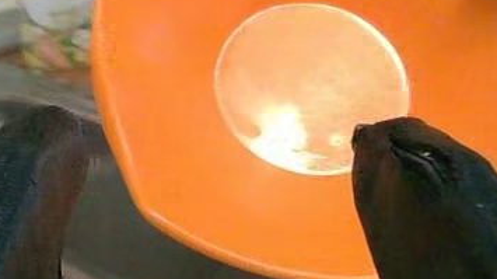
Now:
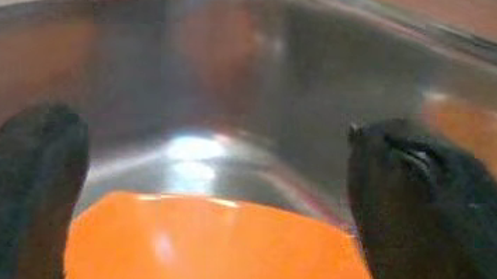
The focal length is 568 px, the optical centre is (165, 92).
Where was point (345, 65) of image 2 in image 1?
hidden
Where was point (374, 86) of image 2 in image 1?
[91, 167]
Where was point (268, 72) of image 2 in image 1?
hidden
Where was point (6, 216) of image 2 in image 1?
on the gripper
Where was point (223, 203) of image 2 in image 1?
out of view
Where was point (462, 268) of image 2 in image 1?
on the gripper
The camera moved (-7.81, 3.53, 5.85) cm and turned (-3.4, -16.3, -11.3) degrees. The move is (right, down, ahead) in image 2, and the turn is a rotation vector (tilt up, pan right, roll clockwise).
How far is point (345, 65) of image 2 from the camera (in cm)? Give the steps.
In image 1: hidden, so can't triangulate
Depth by eye ≈ 38.7 cm
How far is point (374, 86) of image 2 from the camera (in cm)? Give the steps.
In image 1: (91, 167)
Lens distortion: small
Without the rotation = (91, 167) rotated by (3.4, 16.3, 11.3) degrees = (243, 133)
Shift in x = 243 - 374 = -131 px
Pixels from centre = 243 - 165 = 78 px
Depth = (focal length · move right - pixels from centre · move ahead) / shift = (568 · (-7.81) - 78 · 5.85) / (-131) = (-4436.08 - 456.3) / (-131) = -4892.38 / (-131) = 37.3 cm
